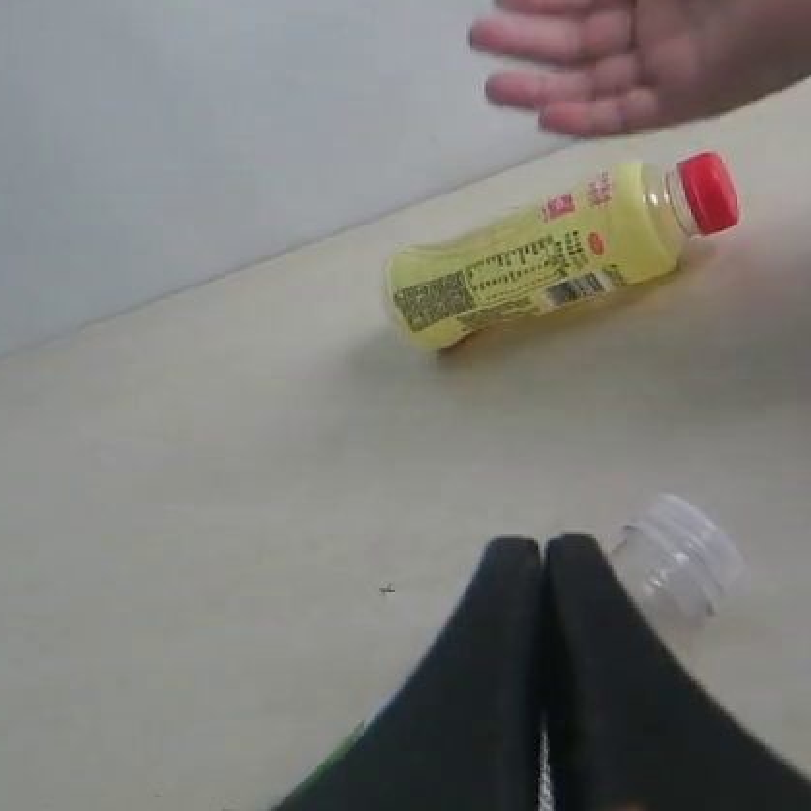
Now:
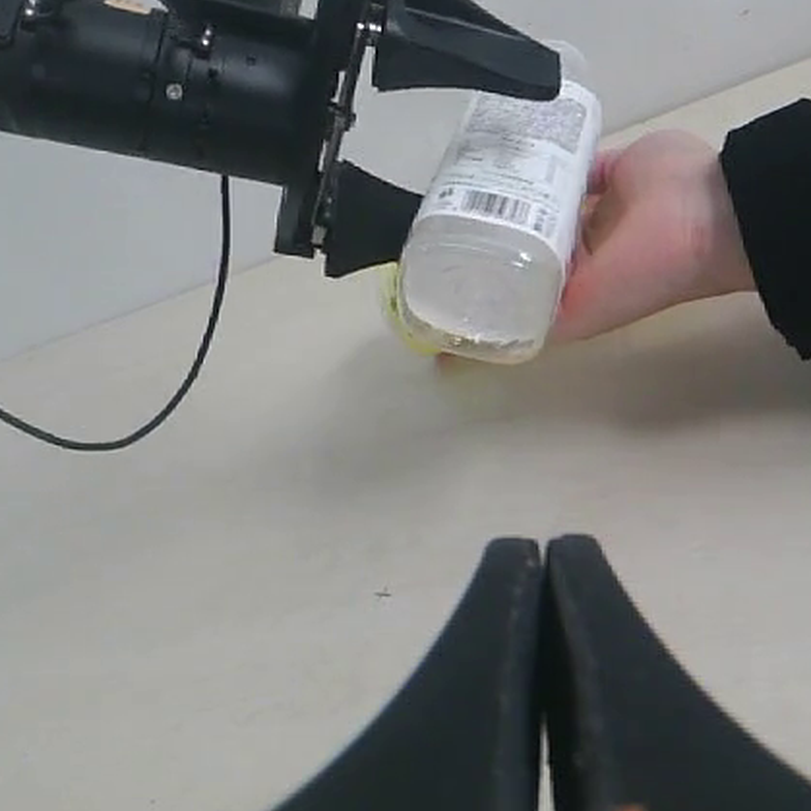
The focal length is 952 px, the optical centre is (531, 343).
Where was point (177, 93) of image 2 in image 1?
moved
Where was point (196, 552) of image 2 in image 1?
[200, 547]
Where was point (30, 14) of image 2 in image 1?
moved
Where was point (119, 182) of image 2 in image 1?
[120, 176]
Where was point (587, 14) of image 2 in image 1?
hidden
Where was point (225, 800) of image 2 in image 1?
[229, 794]
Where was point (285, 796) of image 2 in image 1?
[290, 792]
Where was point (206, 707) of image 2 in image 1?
[210, 703]
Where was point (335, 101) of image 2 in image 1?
moved
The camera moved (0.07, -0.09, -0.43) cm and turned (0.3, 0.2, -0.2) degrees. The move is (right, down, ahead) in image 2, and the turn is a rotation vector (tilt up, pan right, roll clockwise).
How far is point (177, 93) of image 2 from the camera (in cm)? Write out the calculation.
Match in image 1: it moved, so can't triangulate
Depth ≈ 34.7 cm
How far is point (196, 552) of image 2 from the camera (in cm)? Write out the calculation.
Match in image 1: (200, 547)
Lens distortion: small
With the camera's turn undone = (200, 547) rotated by (-0.3, -0.2, 0.2) degrees = (195, 551)
Shift in x = 195 − 196 = -1 px, too small to triangulate
Depth ≈ 55.5 cm
